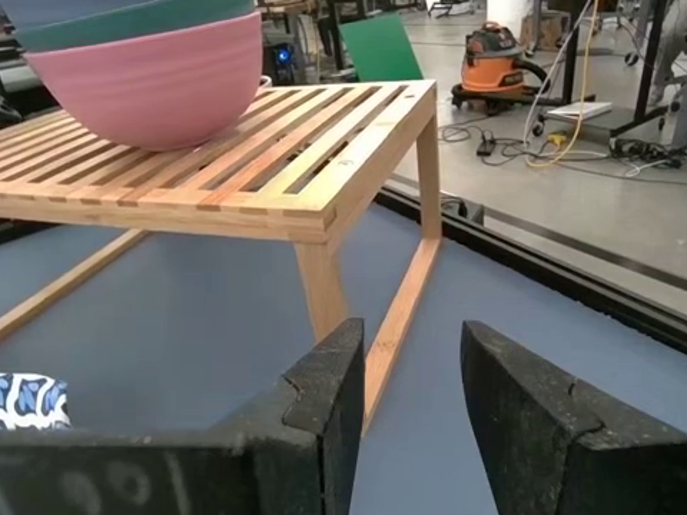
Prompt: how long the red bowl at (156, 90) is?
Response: 0.12 m

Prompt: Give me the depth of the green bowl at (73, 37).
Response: 0.26 m

